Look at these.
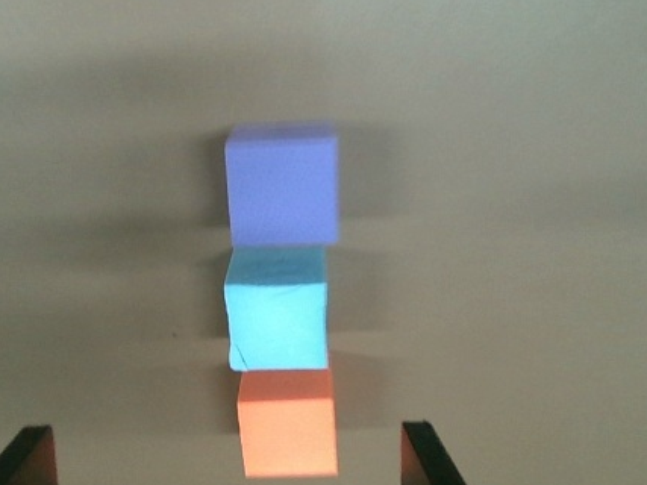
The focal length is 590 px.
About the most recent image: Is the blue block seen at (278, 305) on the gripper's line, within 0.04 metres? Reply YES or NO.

YES

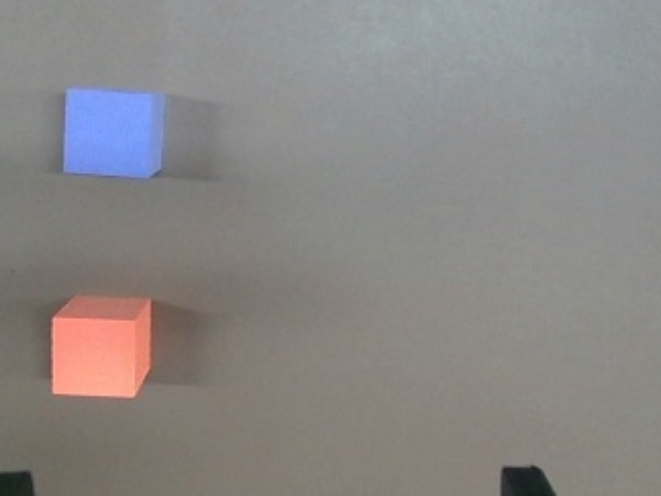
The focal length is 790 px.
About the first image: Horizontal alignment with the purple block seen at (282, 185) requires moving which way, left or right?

right

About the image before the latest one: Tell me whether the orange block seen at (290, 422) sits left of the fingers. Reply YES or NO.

NO

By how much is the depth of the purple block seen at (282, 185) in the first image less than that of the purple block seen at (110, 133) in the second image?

0.237 metres

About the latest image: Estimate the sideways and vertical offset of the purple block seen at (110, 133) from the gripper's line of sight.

left: 0.134 metres, up: 0.057 metres

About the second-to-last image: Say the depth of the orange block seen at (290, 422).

0.378 metres

